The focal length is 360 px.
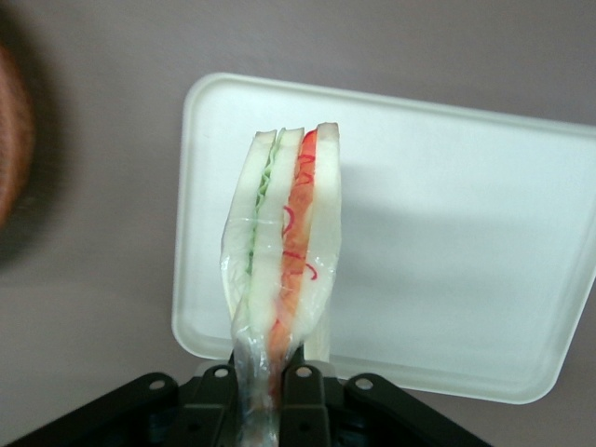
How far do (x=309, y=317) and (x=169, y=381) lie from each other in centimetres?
5.3

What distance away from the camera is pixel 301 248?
151 millimetres

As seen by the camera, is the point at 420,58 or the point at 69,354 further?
the point at 69,354

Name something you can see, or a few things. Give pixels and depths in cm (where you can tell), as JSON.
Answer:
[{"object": "clear-wrapped sandwich", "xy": [282, 271]}, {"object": "tray", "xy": [466, 233], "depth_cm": 32.8}]

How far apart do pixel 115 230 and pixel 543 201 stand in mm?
393

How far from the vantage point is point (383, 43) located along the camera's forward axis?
293 millimetres

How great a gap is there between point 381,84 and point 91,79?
0.809 feet

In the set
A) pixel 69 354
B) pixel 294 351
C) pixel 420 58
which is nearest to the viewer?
pixel 294 351

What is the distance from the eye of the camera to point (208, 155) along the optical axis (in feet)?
1.049

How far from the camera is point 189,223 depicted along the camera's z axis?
13.22 inches

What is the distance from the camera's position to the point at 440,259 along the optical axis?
33.5 centimetres

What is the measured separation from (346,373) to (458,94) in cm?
28.2

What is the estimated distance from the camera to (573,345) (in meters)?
0.350

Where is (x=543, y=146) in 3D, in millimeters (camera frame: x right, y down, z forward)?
(208, -70, 307)

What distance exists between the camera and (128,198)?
33.3 centimetres

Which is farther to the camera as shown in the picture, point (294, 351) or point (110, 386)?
point (110, 386)

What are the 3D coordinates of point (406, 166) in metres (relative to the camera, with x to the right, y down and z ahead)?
(0.093, -0.054, 0.315)

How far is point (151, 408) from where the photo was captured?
0.101 m
